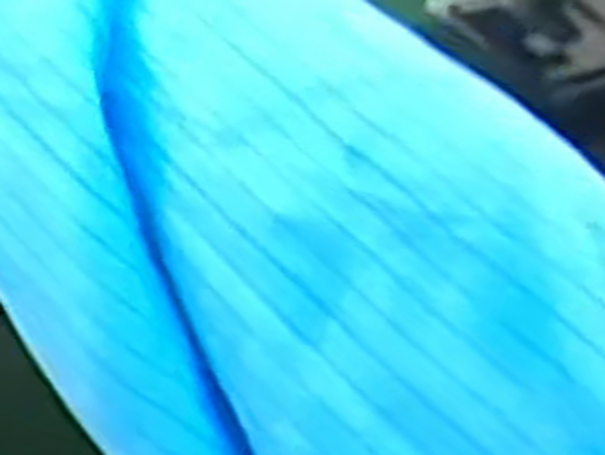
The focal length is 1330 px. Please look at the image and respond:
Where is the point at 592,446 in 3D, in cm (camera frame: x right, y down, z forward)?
(4.1, 3.1, 19.3)

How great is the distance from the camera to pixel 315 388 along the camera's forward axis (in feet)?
0.695

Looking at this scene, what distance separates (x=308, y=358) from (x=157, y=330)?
0.030 meters

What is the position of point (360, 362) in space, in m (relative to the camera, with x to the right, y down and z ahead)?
(0.009, 0.021, 0.208)

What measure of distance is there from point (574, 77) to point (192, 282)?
35.04 inches

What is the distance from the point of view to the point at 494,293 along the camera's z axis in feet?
0.668

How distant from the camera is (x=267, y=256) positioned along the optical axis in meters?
0.216

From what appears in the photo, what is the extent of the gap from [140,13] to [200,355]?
2.37 inches

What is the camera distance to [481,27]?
3.789 ft

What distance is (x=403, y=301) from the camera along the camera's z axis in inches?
8.15

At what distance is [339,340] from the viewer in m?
0.209

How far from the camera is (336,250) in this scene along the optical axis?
212 mm

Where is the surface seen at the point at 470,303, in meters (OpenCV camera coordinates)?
(0.025, 0.011, 0.204)

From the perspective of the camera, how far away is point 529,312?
7.92 inches

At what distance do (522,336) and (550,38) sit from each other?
3.116ft

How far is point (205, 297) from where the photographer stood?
0.728 feet

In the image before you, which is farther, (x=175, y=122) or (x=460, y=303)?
(x=175, y=122)

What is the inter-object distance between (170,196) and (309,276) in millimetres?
29

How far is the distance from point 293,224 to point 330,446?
3.6 cm
